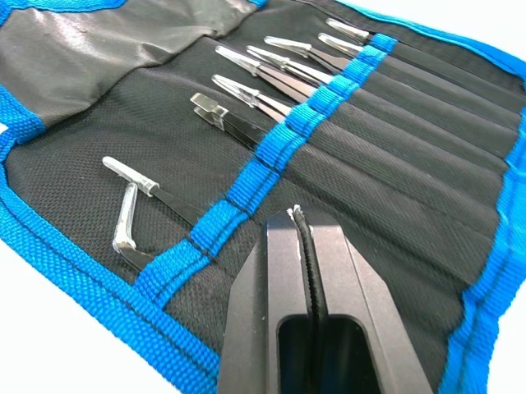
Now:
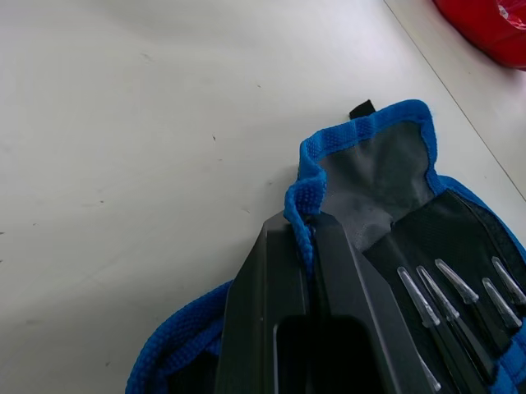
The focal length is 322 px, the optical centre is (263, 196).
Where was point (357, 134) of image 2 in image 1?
out of view
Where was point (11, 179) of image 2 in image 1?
out of view
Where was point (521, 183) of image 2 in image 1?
out of view
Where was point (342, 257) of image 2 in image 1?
on the gripper
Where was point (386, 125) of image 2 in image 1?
out of view
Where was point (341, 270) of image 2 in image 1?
on the gripper
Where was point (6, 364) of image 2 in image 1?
out of view
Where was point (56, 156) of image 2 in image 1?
out of view
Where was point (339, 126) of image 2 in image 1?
out of view
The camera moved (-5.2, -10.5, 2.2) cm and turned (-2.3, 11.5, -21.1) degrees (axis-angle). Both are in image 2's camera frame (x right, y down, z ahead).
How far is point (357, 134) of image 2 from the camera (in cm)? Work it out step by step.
Same point in image 1: out of view, so can't triangulate
Depth by eye: about 12.9 cm
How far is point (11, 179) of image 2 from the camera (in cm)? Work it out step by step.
Same point in image 1: out of view, so can't triangulate
Depth by eye: about 8.6 cm
